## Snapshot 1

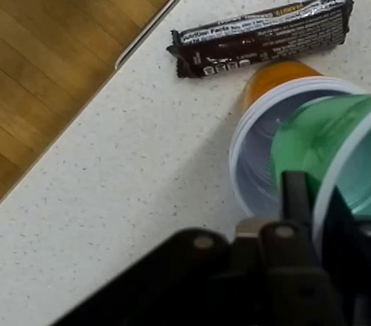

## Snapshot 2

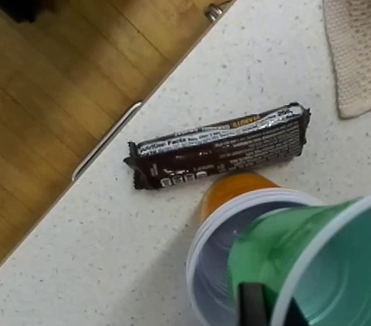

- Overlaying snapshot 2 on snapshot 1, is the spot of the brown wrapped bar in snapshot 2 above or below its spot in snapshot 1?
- Below.
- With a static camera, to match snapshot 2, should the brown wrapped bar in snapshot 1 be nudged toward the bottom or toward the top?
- Toward the bottom.
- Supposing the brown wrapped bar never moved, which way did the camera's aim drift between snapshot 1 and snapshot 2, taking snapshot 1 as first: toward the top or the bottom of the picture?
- The top.
